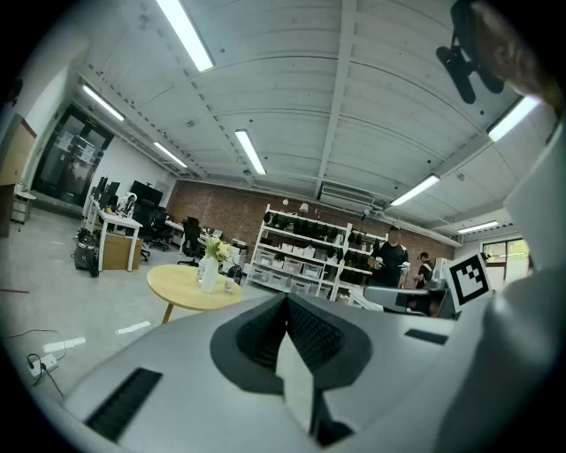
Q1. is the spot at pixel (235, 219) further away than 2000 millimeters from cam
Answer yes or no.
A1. Yes.

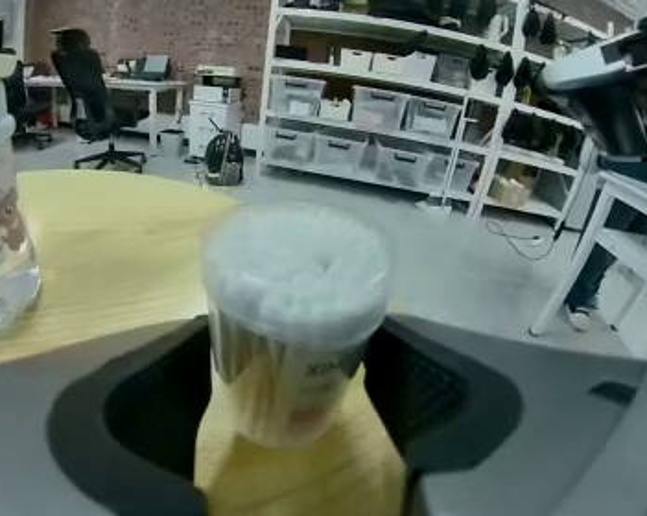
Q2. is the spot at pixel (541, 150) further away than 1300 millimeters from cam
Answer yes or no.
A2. Yes.

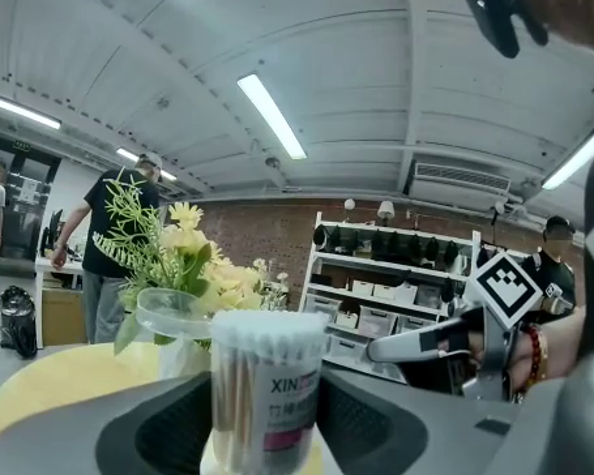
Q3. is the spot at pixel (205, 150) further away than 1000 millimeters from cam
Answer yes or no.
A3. Yes.

